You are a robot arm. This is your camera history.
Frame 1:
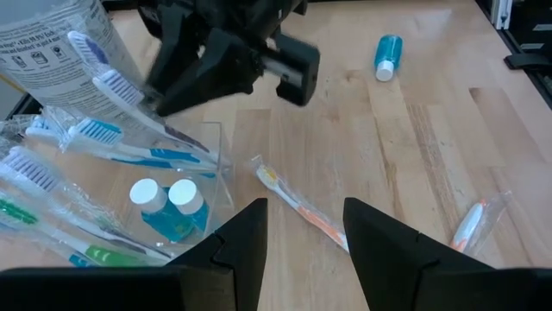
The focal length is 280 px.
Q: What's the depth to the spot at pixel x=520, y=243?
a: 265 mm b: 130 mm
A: a: 265 mm
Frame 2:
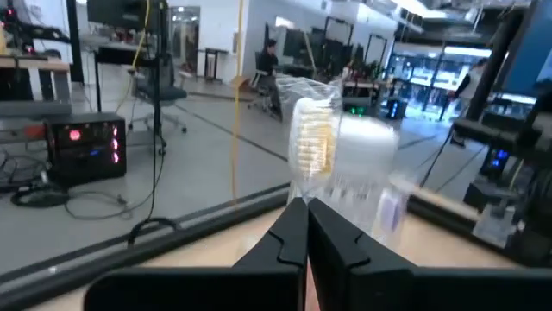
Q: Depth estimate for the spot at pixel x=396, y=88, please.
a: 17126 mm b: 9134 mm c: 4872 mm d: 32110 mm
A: c: 4872 mm
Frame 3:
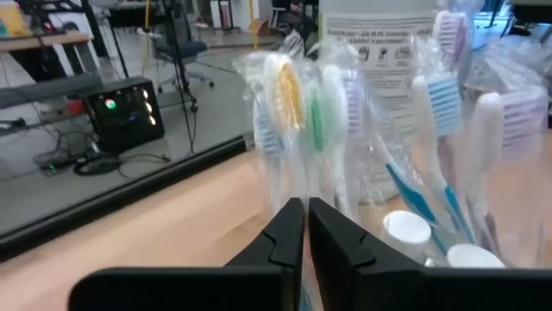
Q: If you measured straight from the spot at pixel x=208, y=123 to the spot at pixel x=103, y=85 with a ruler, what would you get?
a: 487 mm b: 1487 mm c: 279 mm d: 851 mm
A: d: 851 mm
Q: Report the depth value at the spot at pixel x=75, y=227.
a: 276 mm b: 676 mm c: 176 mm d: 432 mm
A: a: 276 mm
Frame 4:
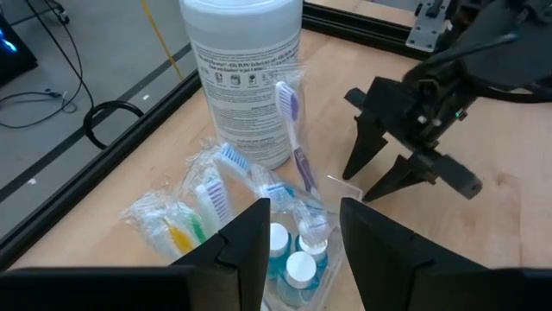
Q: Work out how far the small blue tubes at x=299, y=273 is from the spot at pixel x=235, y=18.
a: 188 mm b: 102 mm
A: a: 188 mm
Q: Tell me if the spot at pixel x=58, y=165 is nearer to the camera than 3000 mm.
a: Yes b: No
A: a: Yes
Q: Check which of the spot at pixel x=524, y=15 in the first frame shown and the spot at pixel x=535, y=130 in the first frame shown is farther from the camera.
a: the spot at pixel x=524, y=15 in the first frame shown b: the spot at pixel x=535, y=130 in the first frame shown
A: a: the spot at pixel x=524, y=15 in the first frame shown
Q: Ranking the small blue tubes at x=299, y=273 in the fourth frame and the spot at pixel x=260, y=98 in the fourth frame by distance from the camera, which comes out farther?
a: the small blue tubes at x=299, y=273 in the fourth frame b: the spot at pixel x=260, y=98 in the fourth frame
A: b: the spot at pixel x=260, y=98 in the fourth frame
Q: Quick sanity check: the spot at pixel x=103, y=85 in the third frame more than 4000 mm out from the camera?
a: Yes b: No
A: b: No
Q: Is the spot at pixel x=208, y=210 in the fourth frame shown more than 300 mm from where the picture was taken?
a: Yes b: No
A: b: No
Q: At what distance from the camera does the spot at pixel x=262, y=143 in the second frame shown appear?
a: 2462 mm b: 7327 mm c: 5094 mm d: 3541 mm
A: d: 3541 mm
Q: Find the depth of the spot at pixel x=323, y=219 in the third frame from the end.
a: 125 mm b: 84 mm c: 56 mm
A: b: 84 mm
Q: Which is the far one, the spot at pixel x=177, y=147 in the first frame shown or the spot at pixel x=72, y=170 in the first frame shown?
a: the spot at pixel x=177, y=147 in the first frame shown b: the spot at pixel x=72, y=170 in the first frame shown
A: b: the spot at pixel x=72, y=170 in the first frame shown
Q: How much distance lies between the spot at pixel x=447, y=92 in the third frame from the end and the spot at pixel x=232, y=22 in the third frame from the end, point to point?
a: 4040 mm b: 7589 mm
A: a: 4040 mm
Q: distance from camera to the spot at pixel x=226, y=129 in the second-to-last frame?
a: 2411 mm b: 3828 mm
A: a: 2411 mm
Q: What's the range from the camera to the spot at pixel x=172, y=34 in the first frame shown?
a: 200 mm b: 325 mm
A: a: 200 mm
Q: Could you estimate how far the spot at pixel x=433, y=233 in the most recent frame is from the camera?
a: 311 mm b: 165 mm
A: a: 311 mm
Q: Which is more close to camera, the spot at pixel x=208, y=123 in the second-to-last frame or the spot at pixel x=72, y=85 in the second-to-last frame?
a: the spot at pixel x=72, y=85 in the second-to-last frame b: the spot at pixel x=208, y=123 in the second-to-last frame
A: a: the spot at pixel x=72, y=85 in the second-to-last frame
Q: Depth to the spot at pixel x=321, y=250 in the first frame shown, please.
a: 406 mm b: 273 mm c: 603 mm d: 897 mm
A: b: 273 mm
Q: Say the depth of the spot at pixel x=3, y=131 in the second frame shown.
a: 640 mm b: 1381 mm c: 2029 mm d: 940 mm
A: c: 2029 mm
